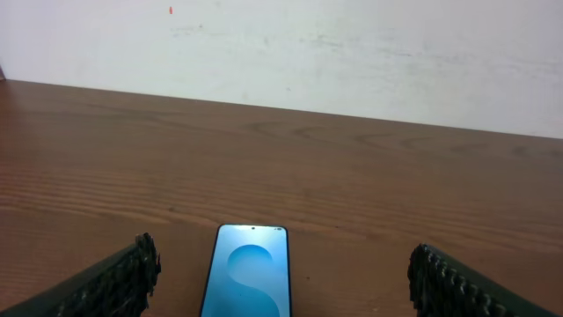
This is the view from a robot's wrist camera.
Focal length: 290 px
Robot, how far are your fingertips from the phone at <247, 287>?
The phone at <247, 287> is 18 cm away.
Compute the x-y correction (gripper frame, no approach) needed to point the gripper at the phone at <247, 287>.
Go 3 cm to the left and 14 cm down.
